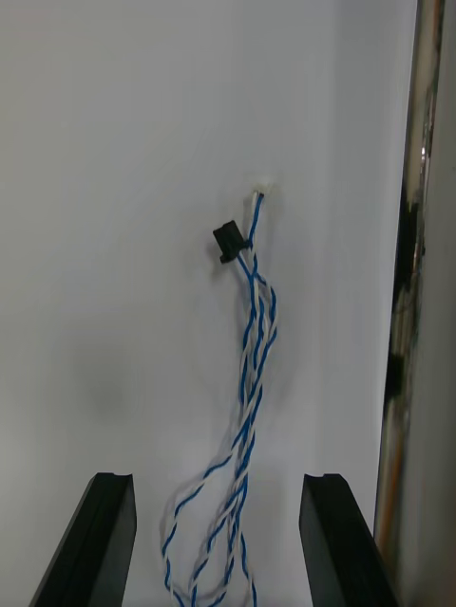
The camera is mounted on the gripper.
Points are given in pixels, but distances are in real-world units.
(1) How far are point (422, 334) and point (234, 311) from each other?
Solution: 62 mm.
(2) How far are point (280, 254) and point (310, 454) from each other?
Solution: 72 mm.
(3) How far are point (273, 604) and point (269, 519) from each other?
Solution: 36 mm.
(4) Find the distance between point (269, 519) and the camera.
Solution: 136 mm.
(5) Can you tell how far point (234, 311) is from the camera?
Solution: 125 mm.
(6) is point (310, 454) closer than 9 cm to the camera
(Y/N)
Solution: N.
